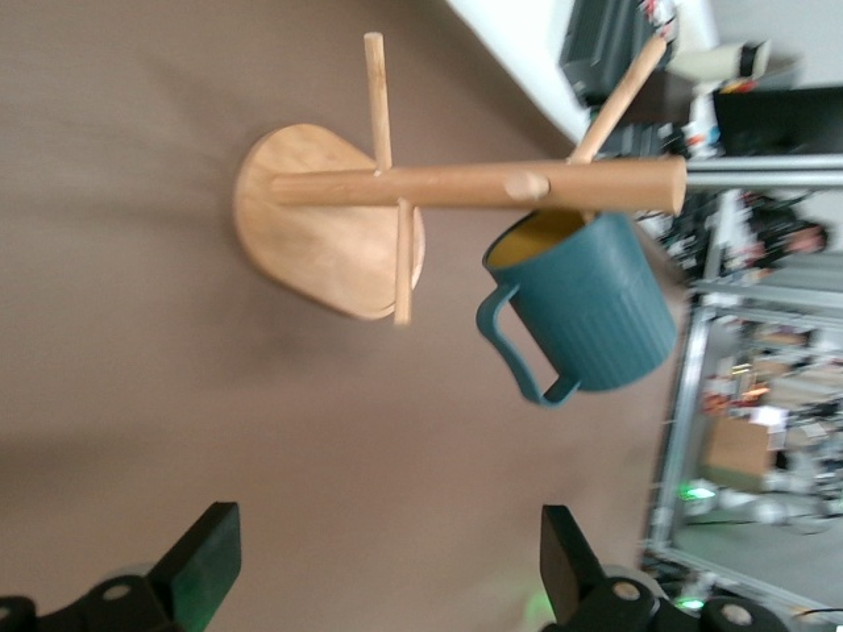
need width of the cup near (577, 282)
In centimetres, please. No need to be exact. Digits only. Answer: 9
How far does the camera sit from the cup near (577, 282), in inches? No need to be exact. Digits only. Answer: 10
